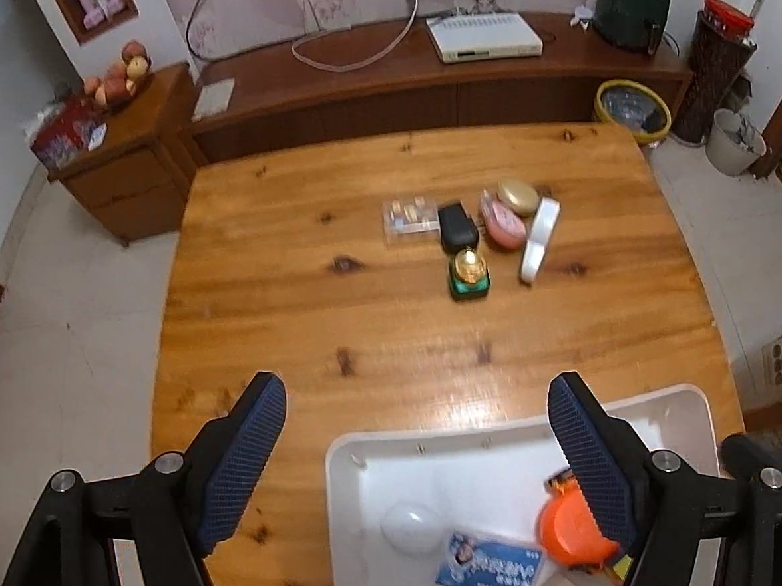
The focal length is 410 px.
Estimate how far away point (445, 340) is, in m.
0.396
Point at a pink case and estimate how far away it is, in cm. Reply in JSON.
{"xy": [504, 225], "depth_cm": 41.8}
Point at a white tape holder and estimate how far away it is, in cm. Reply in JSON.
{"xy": [539, 239], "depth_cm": 39.8}
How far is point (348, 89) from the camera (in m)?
1.059
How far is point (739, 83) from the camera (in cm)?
112.1
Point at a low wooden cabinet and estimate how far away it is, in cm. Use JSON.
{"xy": [446, 92], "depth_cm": 112.0}
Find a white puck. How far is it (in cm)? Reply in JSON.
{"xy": [410, 525], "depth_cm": 30.2}
